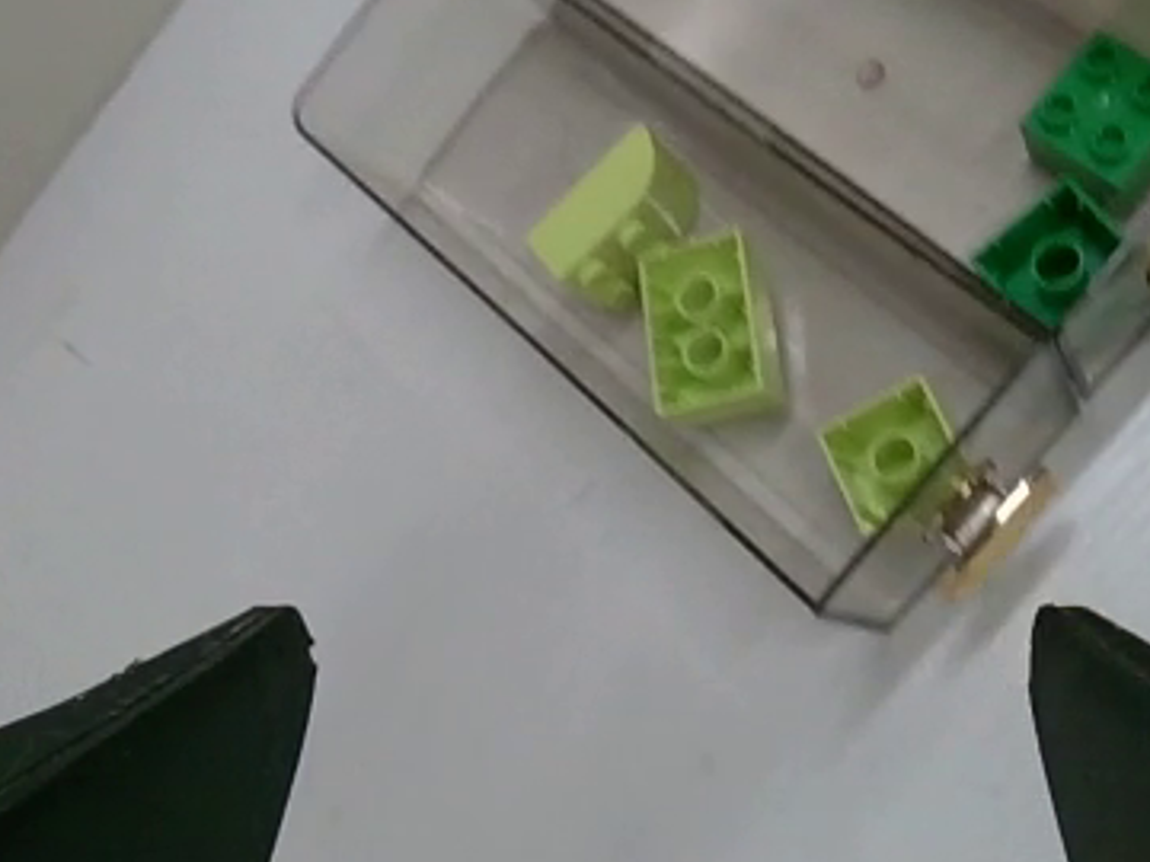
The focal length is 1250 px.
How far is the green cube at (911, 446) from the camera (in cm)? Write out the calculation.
Real size ≈ 3.3 cm
Edge pixels: (838, 485), (951, 425)
Size in the image = √((951 - 838)² + (485 - 425)²) = 128 px
Distance = focal length · real size / size in the image = 1250 · 3.3 / 128 = 32.2 cm
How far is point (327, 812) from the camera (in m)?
0.390
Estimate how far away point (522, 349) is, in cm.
39.3
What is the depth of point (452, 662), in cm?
38.3
